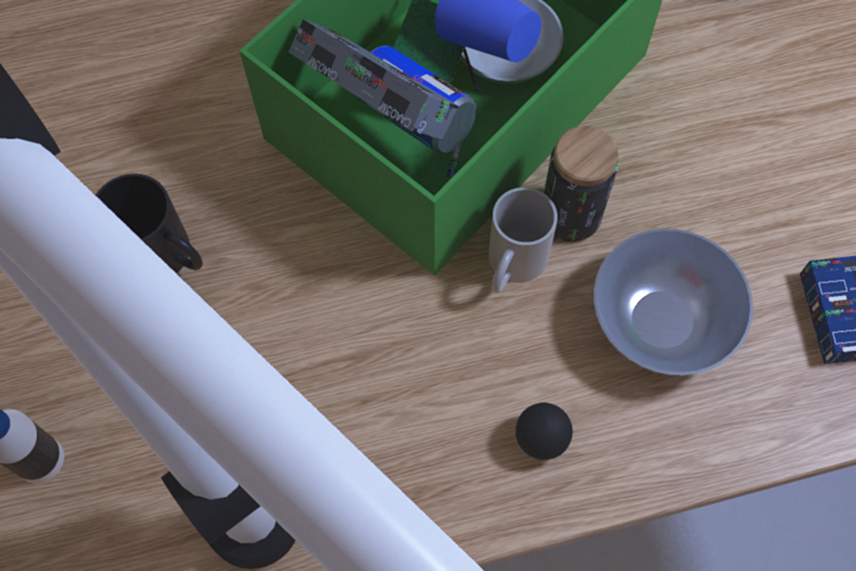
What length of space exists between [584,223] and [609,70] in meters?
0.19

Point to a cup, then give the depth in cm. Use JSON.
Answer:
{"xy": [489, 26], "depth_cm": 111.4}

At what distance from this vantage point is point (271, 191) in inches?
47.42

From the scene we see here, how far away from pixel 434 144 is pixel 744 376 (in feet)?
1.31

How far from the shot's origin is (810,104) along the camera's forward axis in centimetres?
124.5

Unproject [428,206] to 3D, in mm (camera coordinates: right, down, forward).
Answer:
(0, -75, 1024)

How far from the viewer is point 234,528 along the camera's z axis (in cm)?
94.9

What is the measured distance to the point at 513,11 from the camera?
1.11 meters

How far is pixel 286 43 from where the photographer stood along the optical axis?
112.8 centimetres

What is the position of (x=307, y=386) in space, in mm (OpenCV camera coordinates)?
(-125, 105, 1114)

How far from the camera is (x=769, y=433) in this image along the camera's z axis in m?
1.09

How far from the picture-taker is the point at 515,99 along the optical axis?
1.25 meters

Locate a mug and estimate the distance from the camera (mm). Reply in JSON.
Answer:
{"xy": [523, 225], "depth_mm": 1169}

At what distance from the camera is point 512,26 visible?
110.3cm

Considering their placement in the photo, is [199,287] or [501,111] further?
[501,111]

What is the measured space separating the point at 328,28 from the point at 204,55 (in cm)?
18.6

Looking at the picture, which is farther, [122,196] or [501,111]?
[501,111]

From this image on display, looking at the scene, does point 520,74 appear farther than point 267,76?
Yes

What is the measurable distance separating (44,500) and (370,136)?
1.713 ft
